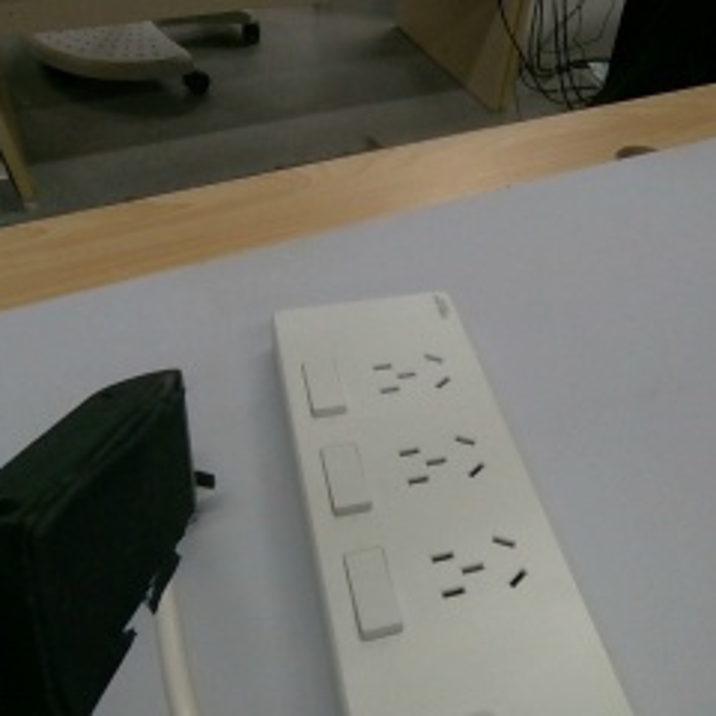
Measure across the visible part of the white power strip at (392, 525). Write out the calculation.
Actual size ≈ 8.3 cm
Opposite edges: (315, 540), (534, 498)
Size in the image = √((534 − 315)² + (540 − 498)²) = 223 px
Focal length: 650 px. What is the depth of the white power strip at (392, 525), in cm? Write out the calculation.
Depth = focal length × actual size / size in the image = 650 × 8.3 / 223 = 24.2 cm
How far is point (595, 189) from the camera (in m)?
0.430
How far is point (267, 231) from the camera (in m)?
0.402
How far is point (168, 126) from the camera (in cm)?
155.5
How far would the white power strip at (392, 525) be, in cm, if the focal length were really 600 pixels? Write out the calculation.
Depth = focal length × actual size / size in the image = 600 × 8.3 / 223 = 22.3 cm
